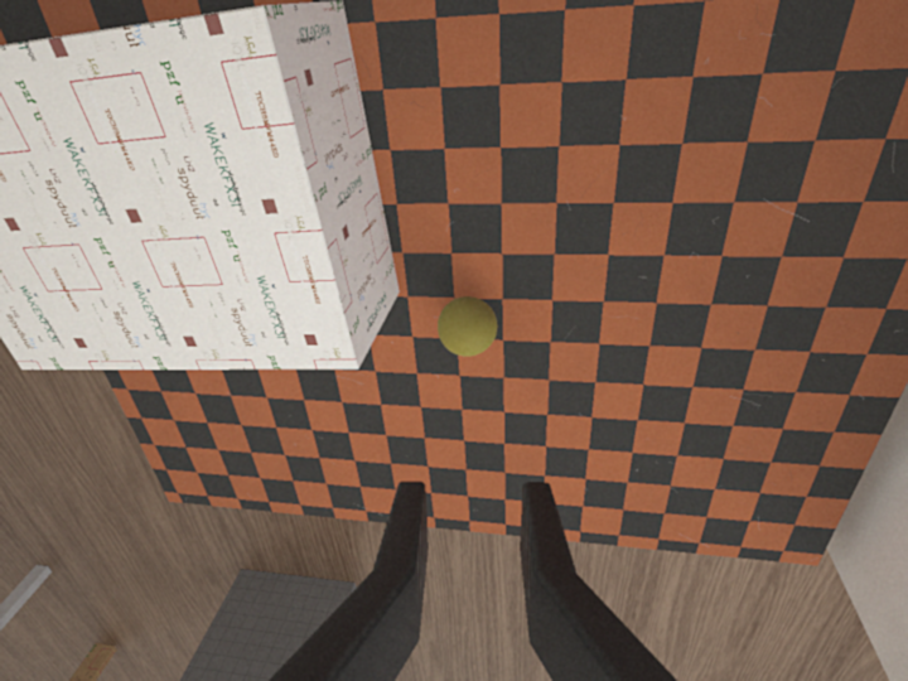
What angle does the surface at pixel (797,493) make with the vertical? roughly 90°
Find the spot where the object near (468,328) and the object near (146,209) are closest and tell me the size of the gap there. roughly 0.035 m
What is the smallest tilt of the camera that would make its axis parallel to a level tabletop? roughly 56°
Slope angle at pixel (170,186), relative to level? roughly 0°
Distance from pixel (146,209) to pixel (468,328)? roughly 0.200 m
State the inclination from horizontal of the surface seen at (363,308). roughly 90°
